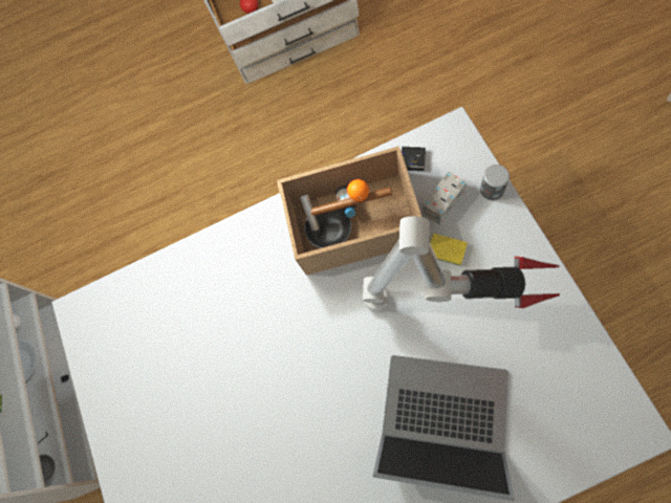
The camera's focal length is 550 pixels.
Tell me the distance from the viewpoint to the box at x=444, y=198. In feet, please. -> Roughly 5.4 feet.
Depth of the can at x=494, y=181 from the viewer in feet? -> Roughly 5.3 feet.
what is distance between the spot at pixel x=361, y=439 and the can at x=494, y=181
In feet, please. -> Roughly 2.8 feet.
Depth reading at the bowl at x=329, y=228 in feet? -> Roughly 5.7 feet.
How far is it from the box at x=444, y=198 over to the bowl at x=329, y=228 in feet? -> Roughly 1.2 feet.
